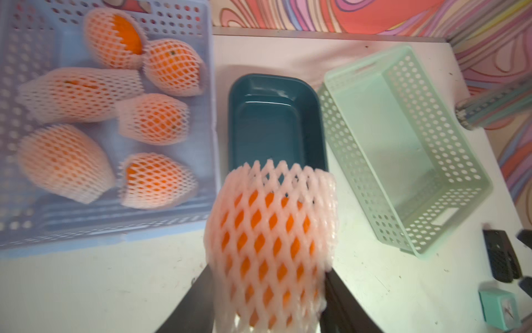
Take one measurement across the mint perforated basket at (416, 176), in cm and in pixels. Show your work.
Actual size ≈ 26.5 cm
Opposite edges: (347, 180), (457, 122)
Size in the image = √((457 − 347)² + (180 − 122)²) = 124 px
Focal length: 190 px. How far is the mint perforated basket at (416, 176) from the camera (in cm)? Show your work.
Depth = focal length × actual size / size in the image = 190 × 26.5 / 124 = 40.6 cm
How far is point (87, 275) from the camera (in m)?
0.260
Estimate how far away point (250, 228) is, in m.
0.076
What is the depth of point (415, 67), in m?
0.410
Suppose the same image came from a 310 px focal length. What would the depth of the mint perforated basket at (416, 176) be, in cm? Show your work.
Depth = focal length × actual size / size in the image = 310 × 26.5 / 124 = 66.2 cm
